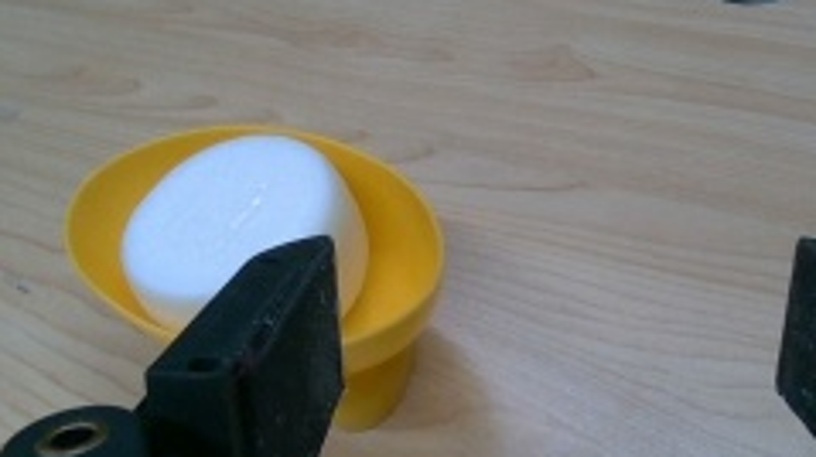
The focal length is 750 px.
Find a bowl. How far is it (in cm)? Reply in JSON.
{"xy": [414, 250], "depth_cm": 20.9}
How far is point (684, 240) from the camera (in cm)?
25.6
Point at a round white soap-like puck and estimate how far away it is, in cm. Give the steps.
Pixel: (254, 196)
Edges: (125, 242), (359, 218)
Apparent size = √((359 − 125)² + (242 − 218)²) = 235 px
Real size ≈ 6.4 cm
Distance = focal length × real size ÷ apparent size = 750 × 6.4 ÷ 235 = 20.4 cm
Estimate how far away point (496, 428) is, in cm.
22.2
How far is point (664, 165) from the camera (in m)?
0.279
